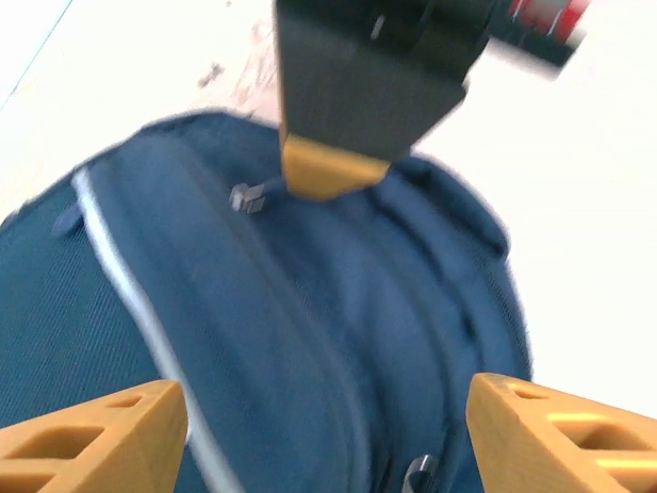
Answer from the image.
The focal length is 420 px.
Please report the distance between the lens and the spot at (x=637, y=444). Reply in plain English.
It's about 6.4 centimeters away.

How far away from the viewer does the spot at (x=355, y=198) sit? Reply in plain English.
Its depth is about 19.1 centimeters.

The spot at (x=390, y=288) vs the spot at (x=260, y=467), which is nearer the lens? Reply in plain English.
It looks like the spot at (x=260, y=467) is nearer.

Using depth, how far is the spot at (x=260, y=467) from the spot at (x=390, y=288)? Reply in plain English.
I get 8.0 centimeters.

